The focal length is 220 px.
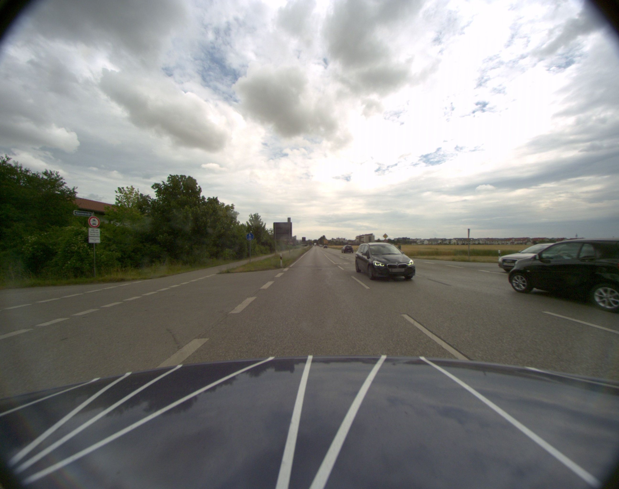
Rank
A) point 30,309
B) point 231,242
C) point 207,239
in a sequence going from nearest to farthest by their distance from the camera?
point 30,309 → point 207,239 → point 231,242

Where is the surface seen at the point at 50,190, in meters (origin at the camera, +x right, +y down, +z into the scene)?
(-17.00, -3.66, 14.18)

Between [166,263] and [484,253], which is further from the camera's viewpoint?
[484,253]

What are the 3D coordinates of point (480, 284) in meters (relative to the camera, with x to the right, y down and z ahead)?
(6.41, 1.44, 8.23)

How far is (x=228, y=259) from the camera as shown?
89.5 feet

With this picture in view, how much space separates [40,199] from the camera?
13.6m

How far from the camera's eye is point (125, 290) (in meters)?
9.15

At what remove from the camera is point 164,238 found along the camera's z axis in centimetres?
1717

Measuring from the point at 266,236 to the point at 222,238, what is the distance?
18.5 meters

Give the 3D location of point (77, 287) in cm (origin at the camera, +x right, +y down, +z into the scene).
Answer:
(-1063, 186, 993)

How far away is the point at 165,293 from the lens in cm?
831

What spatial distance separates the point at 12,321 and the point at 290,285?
25.1 feet

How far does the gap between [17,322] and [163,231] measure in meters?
14.0

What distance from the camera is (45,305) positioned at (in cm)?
702

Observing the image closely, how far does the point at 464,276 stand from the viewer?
1042 centimetres

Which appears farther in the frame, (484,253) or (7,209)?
(484,253)

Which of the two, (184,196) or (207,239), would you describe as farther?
(207,239)

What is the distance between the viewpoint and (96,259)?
11585 millimetres

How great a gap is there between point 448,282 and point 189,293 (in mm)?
10319

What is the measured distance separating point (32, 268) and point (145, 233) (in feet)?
23.5

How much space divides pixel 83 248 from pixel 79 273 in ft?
4.45

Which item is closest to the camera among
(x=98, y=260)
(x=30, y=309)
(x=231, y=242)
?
(x=30, y=309)

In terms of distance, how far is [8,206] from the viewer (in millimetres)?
12955
